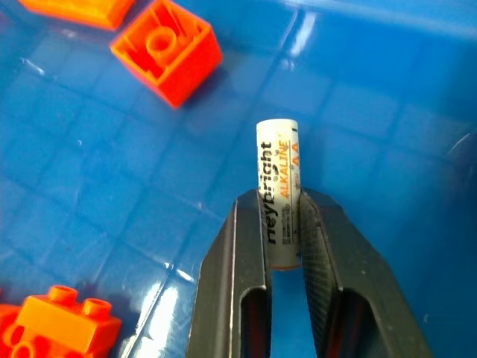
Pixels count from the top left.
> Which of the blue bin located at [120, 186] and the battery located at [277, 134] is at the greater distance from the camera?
blue bin
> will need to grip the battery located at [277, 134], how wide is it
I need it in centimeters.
1.2
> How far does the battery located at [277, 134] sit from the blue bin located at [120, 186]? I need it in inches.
3.0
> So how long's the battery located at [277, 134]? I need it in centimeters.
4.8
